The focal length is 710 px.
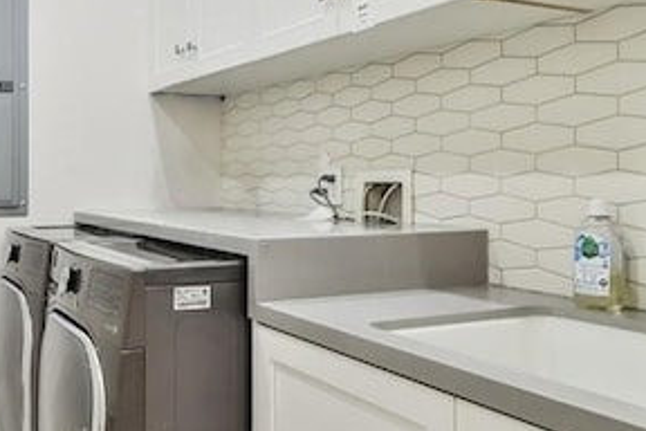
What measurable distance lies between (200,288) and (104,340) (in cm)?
21

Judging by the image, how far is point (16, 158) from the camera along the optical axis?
2408 mm

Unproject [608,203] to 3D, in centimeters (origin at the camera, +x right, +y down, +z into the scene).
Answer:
(55, -3, 144)

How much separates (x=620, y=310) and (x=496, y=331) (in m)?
0.23

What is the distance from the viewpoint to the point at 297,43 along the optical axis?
1.82 m

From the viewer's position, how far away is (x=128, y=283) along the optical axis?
128 cm

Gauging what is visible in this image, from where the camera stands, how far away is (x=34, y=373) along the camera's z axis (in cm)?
178

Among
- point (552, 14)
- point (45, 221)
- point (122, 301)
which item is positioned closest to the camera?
point (122, 301)

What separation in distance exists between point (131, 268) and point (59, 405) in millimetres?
461

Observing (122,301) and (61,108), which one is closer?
(122,301)

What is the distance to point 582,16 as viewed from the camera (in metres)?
1.50

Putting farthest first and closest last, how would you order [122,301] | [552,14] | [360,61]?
[360,61] > [552,14] > [122,301]

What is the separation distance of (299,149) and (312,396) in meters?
1.30

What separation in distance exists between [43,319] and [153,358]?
603 millimetres

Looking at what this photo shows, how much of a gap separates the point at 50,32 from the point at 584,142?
188 cm

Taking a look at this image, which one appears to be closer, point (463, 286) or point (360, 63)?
point (463, 286)

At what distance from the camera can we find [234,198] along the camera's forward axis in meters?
2.80

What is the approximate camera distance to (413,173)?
193 cm

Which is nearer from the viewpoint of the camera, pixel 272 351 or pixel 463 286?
pixel 272 351

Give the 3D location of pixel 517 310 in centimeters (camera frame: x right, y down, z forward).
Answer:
(35, 18, 136)

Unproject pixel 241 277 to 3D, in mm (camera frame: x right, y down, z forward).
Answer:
(-171, 125, 1426)

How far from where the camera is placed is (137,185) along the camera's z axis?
2.68m

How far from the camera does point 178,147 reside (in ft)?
9.07
